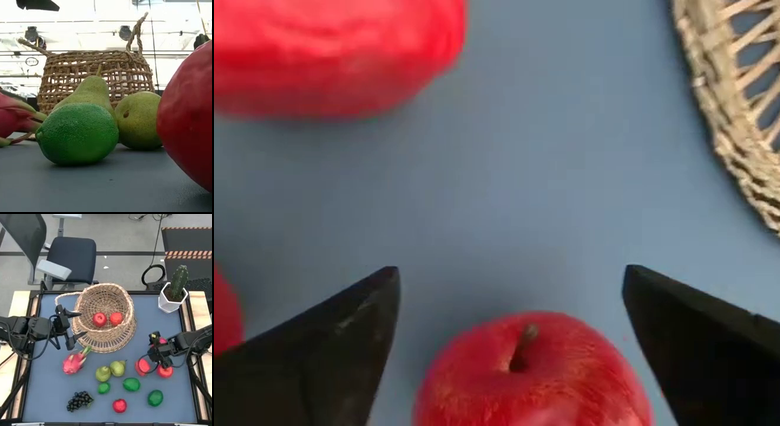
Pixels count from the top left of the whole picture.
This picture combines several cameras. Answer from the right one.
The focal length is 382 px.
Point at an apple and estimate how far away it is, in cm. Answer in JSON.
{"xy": [535, 373], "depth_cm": 11.7}
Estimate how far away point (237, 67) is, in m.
0.074
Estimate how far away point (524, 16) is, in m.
0.152
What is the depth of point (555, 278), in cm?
17.4
